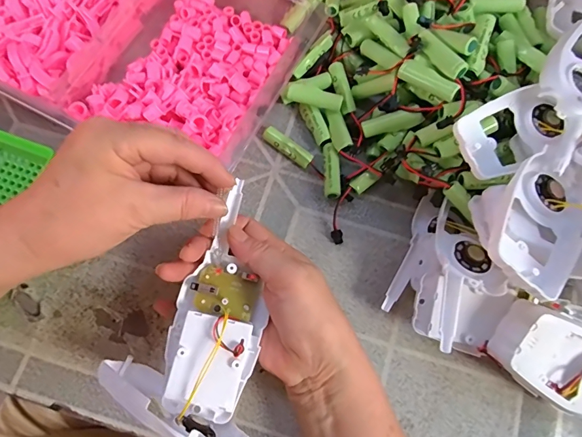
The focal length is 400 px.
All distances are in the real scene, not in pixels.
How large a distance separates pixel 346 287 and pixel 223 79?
0.21m

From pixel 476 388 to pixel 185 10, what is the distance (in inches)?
16.98

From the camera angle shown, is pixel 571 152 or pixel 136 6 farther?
pixel 136 6

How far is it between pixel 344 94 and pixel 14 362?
1.174 ft

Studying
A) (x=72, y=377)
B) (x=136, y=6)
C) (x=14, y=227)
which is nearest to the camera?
(x=14, y=227)

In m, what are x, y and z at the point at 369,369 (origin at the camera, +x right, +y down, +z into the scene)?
(0.054, 0.103, 0.271)

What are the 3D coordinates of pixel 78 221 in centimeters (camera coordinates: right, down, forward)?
(-11.4, 0.2, 21.3)

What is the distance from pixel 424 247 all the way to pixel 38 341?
12.73 inches

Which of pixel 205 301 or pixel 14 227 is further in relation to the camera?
pixel 205 301

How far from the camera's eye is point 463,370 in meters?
0.32

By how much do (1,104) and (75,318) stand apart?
223 millimetres

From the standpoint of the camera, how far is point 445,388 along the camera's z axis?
1.038ft

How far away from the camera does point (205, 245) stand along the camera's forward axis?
287 millimetres

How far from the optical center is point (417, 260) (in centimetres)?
32.5

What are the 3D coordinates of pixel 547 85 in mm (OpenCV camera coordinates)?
(193, -100, 297)

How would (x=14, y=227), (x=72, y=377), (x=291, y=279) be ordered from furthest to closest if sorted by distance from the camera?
(x=72, y=377)
(x=291, y=279)
(x=14, y=227)

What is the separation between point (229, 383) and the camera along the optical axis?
267 millimetres

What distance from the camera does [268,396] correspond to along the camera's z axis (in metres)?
0.31

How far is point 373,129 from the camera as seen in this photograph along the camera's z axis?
1.134 ft

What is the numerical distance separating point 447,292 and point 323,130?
0.18 m

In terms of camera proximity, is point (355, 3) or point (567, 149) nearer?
point (567, 149)

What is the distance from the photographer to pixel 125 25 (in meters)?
0.37

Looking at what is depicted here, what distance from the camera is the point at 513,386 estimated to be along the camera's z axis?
317 mm
